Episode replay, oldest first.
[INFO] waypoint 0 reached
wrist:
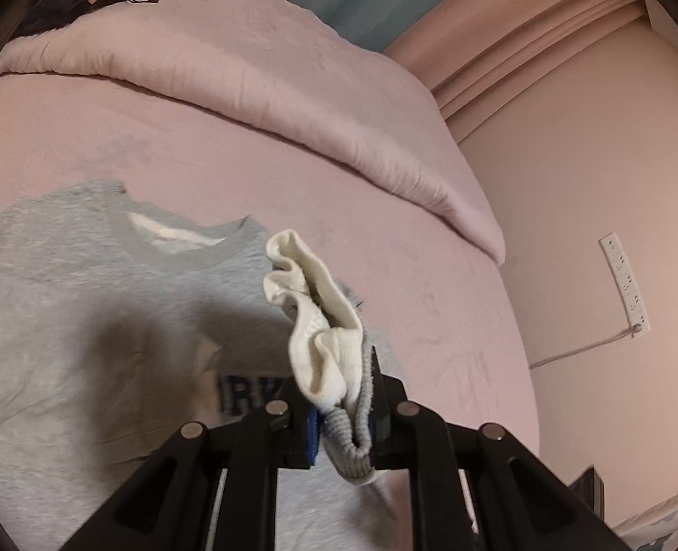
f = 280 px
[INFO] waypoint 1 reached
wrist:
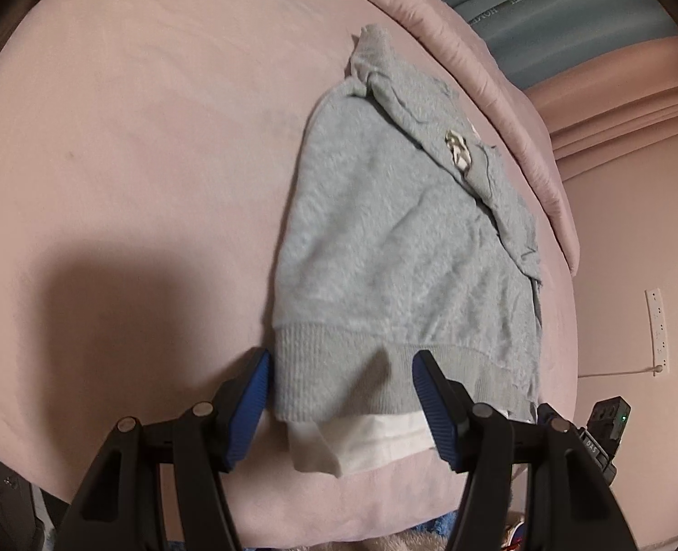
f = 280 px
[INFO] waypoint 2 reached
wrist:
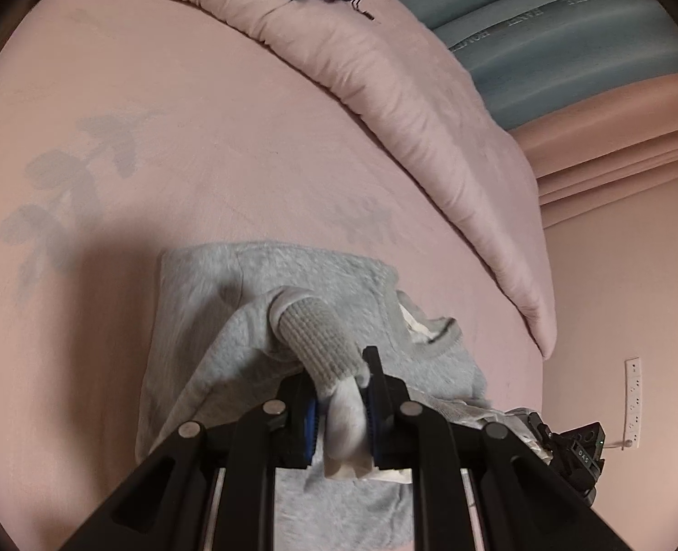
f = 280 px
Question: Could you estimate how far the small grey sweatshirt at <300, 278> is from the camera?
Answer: Roughly 202 mm

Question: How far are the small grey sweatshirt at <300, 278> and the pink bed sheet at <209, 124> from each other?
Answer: Roughly 144 mm

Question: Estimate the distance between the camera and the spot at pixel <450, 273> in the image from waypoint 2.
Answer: Roughly 376 mm

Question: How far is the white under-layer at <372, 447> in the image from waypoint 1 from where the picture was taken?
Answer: Roughly 117 mm

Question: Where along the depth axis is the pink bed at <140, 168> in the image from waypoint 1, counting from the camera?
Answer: Roughly 98 mm

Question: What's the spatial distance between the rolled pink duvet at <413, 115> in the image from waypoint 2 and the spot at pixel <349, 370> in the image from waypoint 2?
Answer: Roughly 323 mm

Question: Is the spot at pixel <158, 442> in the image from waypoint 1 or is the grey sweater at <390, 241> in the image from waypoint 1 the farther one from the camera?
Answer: The grey sweater at <390, 241> in the image from waypoint 1

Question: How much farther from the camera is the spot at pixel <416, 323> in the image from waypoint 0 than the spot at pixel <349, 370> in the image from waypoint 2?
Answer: 265 mm

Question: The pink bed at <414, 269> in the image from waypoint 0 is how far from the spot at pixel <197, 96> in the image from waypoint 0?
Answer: Roughly 385 mm

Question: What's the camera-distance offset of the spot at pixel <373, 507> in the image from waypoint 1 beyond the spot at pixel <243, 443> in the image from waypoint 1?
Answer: Roughly 51 mm

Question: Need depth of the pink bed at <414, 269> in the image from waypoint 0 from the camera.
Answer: Roughly 416 mm

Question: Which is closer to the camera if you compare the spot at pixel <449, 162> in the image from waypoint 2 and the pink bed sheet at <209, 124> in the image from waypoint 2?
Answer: The pink bed sheet at <209, 124> in the image from waypoint 2

